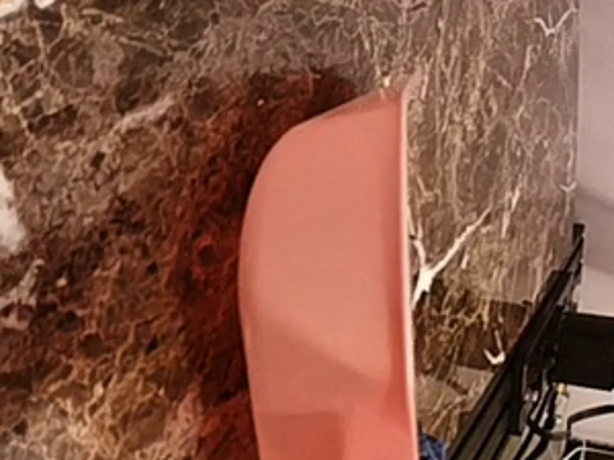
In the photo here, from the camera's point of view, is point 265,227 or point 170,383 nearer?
point 265,227

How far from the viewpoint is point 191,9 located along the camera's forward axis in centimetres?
15.1

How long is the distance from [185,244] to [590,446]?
2.530 feet

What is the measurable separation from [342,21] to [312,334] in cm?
12.1

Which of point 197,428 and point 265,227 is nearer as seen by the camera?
point 265,227

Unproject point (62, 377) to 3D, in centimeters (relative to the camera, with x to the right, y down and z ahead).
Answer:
(-4.8, 2.8, 12.9)

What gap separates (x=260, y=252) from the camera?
133 mm

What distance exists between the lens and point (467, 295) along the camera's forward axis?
1.181 ft

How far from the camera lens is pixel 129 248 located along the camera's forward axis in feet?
0.471

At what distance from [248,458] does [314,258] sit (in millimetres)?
91

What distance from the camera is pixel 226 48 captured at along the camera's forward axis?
0.163 meters

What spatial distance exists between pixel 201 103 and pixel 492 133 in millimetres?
248

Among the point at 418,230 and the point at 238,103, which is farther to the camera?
the point at 418,230

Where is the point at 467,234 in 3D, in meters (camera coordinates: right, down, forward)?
(0.081, 0.002, 0.348)

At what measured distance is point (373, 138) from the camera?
0.126 metres

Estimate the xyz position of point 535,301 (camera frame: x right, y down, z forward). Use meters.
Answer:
(0.175, 0.055, 0.519)

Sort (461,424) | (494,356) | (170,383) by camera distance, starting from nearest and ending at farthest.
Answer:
(170,383) → (461,424) → (494,356)

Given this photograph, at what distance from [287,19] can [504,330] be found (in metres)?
0.317

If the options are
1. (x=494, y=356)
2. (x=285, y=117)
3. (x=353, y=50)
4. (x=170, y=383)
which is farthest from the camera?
(x=494, y=356)

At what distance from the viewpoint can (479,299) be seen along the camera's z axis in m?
0.381

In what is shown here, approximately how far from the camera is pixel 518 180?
43.7cm

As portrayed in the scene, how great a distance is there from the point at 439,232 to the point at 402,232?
0.641 feet

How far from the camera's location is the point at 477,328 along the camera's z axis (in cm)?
38.2
